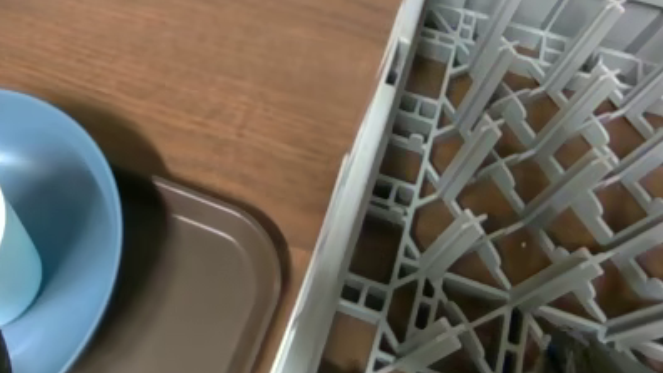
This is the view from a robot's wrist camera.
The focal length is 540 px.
The depth of the spot at (x=147, y=245) minus the depth of the spot at (x=30, y=360) comes out to 1.7 in.
The range from the camera to the spot at (x=217, y=293) is 12.1 in.
The z-distance from the camera to the spot at (x=184, y=288) is 12.1 in.
The spot at (x=147, y=245) and the spot at (x=30, y=360) are 3.4 in apart.
The spot at (x=5, y=368) lies at roughly 3.6 in from the camera.
